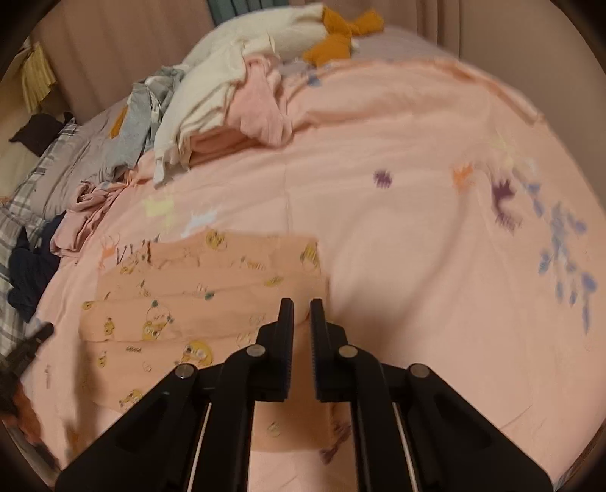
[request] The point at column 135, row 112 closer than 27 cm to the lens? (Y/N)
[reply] N
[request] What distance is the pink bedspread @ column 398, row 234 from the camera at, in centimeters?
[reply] About 23.0 cm from the camera.
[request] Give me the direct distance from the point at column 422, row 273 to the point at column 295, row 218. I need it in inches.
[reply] Best guess: 5.9 in.
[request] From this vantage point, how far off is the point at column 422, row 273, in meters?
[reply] Maybe 0.203 m.
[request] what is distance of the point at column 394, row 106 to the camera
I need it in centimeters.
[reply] I'd say 33.0 cm.
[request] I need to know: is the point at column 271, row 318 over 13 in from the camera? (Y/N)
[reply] N
